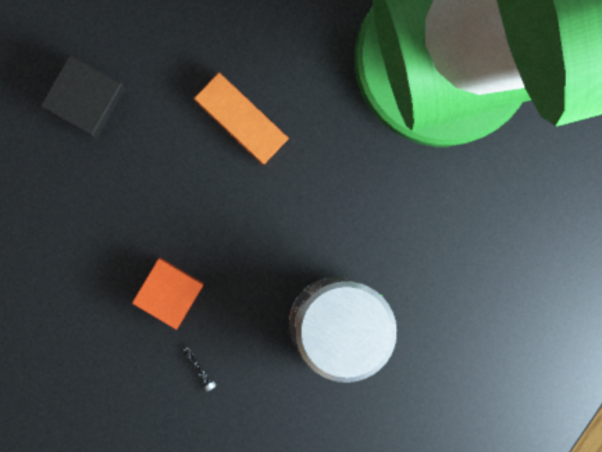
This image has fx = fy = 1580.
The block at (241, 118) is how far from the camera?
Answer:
Its depth is about 124 cm.
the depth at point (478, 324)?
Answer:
It's roughly 128 cm from the lens.
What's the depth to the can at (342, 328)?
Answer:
116 cm from the camera.
